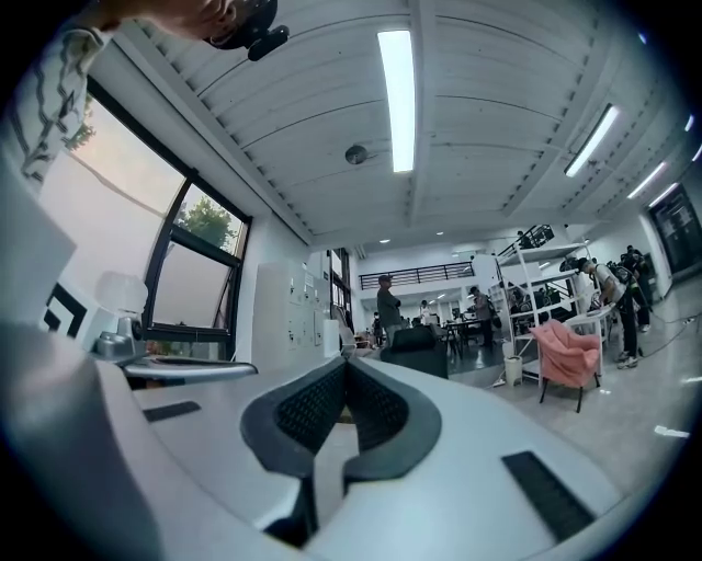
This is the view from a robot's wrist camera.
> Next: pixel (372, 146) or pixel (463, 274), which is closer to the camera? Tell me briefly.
Going with pixel (372, 146).
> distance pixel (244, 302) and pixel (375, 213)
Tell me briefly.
Estimated: 2.27 metres.
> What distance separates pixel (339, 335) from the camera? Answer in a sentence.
It's about 2.92 metres away.
